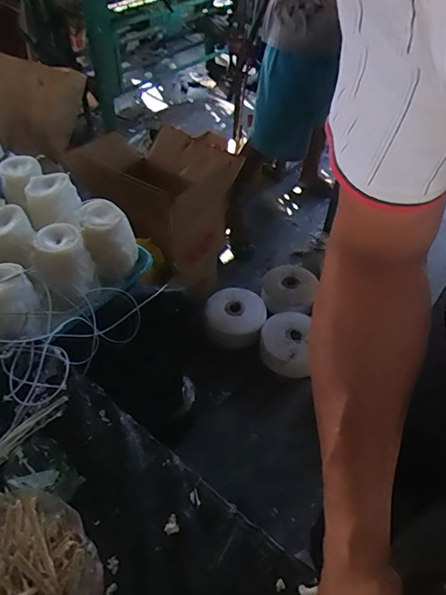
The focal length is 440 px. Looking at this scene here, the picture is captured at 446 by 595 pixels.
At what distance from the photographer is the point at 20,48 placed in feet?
6.849

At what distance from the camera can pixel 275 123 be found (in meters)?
1.504

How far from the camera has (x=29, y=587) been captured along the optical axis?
0.319m

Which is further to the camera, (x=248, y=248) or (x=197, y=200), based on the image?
(x=248, y=248)

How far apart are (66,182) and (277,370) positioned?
35.81 inches

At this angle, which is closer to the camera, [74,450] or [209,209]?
[74,450]

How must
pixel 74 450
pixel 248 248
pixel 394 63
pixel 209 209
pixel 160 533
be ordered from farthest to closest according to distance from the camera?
pixel 248 248 > pixel 209 209 > pixel 74 450 > pixel 160 533 > pixel 394 63

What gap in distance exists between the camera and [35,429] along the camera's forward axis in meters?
0.465

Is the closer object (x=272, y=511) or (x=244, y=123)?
(x=272, y=511)

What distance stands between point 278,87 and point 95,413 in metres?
1.330

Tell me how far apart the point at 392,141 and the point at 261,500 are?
1082 mm

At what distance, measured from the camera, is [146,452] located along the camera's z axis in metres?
0.452

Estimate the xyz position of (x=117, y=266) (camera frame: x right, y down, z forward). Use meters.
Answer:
(-0.159, -0.047, 0.665)

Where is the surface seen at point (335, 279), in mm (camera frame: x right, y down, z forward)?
(91, -14, 359)

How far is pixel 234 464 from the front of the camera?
1329 mm

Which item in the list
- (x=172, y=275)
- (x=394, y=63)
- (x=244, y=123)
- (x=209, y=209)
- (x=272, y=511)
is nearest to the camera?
(x=394, y=63)

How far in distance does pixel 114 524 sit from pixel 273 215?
70.71 inches

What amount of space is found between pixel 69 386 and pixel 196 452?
3.028 feet

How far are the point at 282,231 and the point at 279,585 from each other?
1.721 m

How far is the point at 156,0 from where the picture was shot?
213.2 cm

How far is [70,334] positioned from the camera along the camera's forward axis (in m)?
0.594

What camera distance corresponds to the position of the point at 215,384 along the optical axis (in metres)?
1.447

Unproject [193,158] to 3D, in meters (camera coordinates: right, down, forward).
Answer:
(-0.101, -0.471, 1.498)
